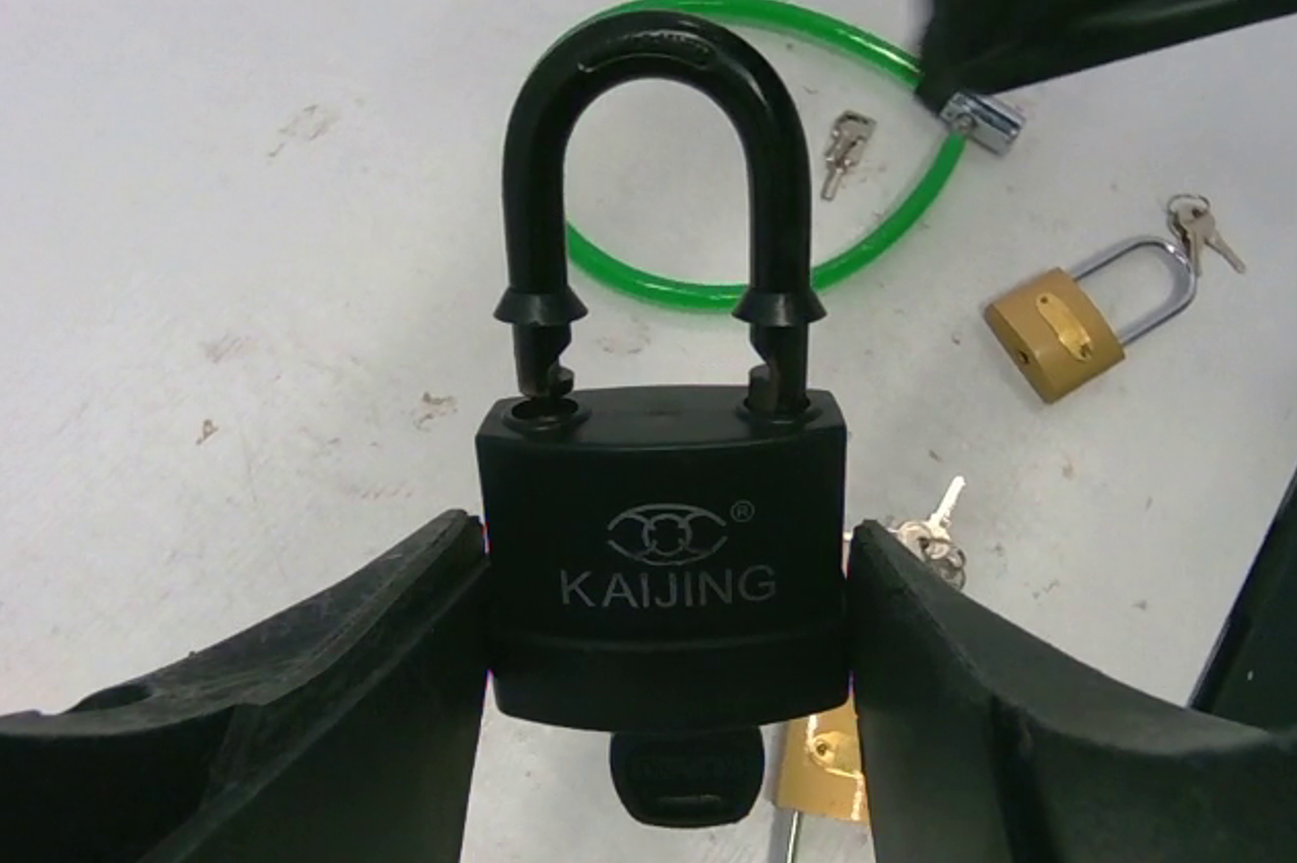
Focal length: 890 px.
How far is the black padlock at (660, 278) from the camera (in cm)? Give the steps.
Actual span ~ 9.9 cm
Edges: (658, 13), (664, 732)
Span in the image = sqrt((664 - 658)**2 + (732 - 13)**2) = 719 px
Distance = focal length * actual span / span in the image = 890 * 9.9 / 719 = 12.3 cm
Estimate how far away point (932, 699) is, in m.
0.087
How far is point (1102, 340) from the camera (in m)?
0.429
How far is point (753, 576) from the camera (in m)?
0.127
